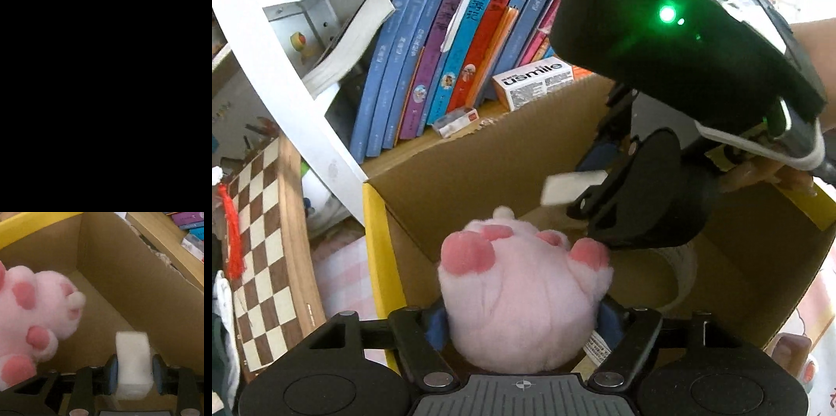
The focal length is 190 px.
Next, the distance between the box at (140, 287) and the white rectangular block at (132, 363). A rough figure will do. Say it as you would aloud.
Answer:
seven centimetres
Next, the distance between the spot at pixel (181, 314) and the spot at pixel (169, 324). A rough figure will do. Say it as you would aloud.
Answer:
two centimetres
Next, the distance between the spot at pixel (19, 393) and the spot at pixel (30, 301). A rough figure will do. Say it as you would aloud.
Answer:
five centimetres
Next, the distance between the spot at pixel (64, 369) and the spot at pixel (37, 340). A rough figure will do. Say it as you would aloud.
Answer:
eleven centimetres
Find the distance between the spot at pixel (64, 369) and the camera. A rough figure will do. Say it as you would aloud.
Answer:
twenty centimetres
